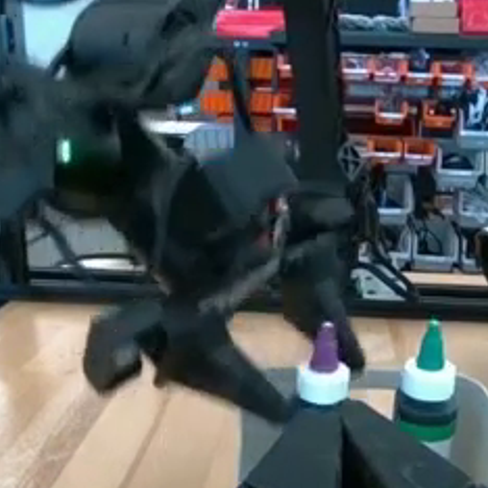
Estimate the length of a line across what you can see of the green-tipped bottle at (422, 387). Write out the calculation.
Physical span ≈ 2.8 cm
Endpoints: (401, 387), (455, 387)
Span in pixels = 455 - 401 = 54 px
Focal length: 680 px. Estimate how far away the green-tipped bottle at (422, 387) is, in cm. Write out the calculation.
Distance = focal length * physical span / span in pixels = 680 * 2.8 / 54 = 35.3 cm
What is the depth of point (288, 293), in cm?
40.4
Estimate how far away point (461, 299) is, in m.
0.744
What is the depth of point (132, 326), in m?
0.319
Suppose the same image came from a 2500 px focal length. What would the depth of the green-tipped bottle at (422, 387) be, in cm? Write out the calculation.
Distance = focal length * physical span / span in pixels = 2500 * 2.8 / 54 = 129.6 cm
